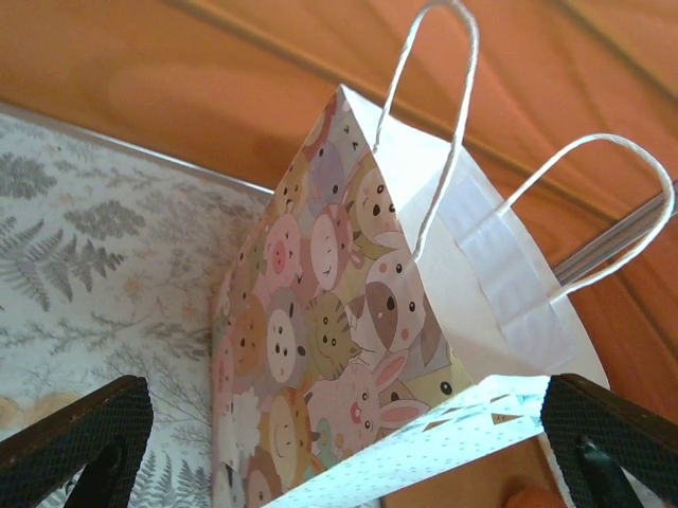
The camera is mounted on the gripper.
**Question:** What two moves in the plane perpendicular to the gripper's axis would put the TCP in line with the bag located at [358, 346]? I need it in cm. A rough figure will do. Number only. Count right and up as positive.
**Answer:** [1, -6]

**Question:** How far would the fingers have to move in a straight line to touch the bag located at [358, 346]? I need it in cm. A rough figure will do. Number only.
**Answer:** 11

